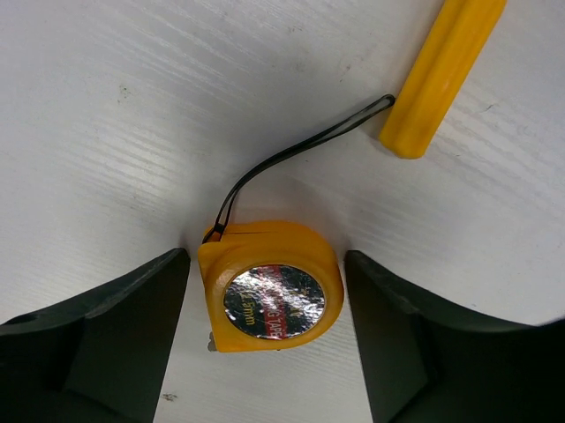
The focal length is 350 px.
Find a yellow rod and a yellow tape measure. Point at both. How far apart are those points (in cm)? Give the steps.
Yellow rod: at (441, 71), depth ≈ 10.3 cm
Yellow tape measure: at (269, 286), depth ≈ 13.0 cm
Difference in the image plane ≈ 8.8 cm
Depth difference = 13.0 - 10.3 = 2.7 cm
Straight-line distance = sqrt(difference in the image plane^2 + depth difference^2) = sqrt(8.8^2 + 2.7^2) = 9.2 cm
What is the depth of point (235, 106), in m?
0.120
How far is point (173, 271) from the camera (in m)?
0.132
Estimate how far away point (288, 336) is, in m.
0.142
